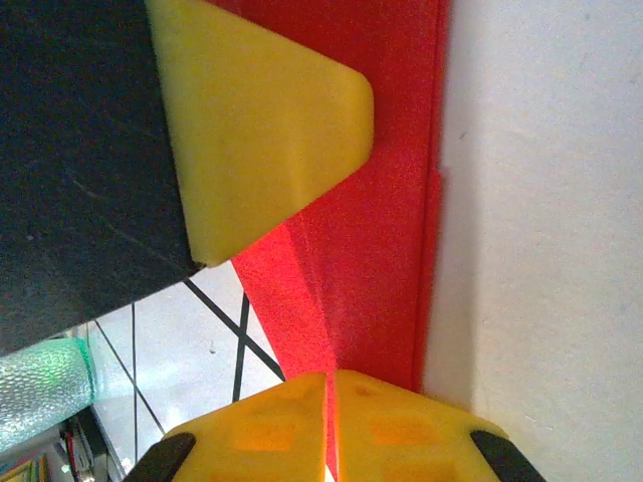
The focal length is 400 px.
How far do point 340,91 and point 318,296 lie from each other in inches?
1.95

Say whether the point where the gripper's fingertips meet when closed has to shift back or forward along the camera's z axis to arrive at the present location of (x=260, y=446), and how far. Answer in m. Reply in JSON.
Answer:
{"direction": "back", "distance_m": 0.029}

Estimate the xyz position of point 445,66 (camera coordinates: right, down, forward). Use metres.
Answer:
(0.021, -0.030, 0.067)

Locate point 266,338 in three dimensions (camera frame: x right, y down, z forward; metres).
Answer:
(-0.016, 0.028, 0.117)

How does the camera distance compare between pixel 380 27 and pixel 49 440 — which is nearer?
pixel 380 27

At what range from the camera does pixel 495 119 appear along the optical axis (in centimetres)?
6.2

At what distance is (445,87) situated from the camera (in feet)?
0.221

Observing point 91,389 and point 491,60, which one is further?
point 91,389

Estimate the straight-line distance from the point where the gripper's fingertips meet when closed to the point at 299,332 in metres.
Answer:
0.018

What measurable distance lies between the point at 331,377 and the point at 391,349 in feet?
0.061

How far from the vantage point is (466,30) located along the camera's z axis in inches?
2.49

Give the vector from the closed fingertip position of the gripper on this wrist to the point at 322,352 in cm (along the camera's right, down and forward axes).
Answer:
(-0.2, -0.7, 0.7)

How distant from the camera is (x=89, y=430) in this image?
0.327m

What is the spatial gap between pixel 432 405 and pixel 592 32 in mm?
62

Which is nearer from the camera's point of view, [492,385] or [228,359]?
[492,385]

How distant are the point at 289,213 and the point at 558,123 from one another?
0.135 feet

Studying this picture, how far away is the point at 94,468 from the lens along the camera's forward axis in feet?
1.069

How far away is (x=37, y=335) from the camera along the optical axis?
55 millimetres

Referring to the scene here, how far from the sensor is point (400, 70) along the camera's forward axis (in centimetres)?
7.1

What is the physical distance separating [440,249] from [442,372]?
0.95 inches

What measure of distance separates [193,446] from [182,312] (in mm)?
109

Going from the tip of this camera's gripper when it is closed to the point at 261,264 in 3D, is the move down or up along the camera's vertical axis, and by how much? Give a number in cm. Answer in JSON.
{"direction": "up", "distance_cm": 2.9}

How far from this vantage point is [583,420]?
0.059 m

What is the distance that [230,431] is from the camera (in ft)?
0.216

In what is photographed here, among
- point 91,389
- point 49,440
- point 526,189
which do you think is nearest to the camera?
point 526,189

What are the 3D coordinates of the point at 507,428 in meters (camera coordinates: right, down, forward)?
(0.032, 0.032, 0.068)

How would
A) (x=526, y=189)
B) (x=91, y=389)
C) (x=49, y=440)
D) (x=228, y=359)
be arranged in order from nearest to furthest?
(x=526, y=189)
(x=228, y=359)
(x=91, y=389)
(x=49, y=440)
